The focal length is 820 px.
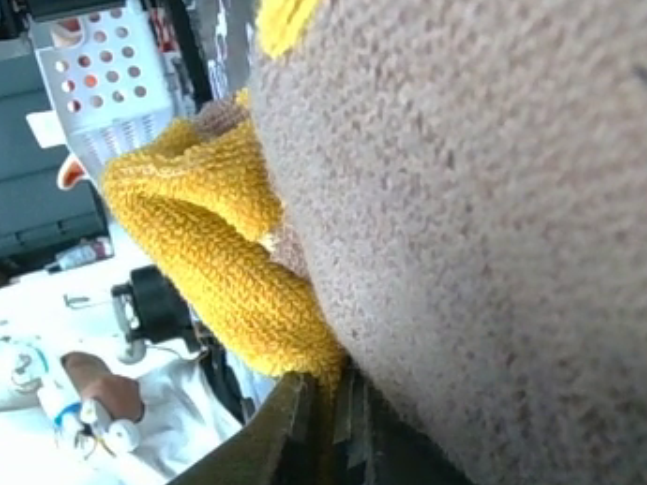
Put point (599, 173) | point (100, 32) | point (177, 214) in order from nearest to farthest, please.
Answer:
point (599, 173)
point (177, 214)
point (100, 32)

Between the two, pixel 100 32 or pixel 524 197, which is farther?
pixel 100 32

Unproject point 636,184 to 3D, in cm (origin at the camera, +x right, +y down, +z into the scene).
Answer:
(2.4, -0.5, 6.2)

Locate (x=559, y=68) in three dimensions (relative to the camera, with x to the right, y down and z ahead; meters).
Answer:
(0.019, -0.014, 0.066)

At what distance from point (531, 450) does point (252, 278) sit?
6.8 cm

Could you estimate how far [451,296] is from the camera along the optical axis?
0.303 ft

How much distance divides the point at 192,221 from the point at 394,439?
6.4 cm

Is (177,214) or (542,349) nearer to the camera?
(542,349)

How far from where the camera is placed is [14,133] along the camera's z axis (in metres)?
2.368

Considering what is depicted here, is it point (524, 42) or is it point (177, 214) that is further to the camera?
point (177, 214)

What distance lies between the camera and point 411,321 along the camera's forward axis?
10.4 cm

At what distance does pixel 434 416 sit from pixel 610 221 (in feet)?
0.162

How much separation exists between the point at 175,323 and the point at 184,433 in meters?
0.153

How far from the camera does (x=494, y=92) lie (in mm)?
74

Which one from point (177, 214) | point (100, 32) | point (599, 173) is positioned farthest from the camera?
point (100, 32)

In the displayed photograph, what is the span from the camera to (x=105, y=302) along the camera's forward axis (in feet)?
3.794

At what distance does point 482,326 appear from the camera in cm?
8.8

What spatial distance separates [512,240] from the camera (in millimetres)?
79

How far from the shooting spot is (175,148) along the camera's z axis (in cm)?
15.8

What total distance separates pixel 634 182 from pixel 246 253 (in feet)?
0.299

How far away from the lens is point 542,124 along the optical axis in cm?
7.0

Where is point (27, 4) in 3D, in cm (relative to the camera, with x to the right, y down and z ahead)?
(-14.0, -11.3, 40.2)

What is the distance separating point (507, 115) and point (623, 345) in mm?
23
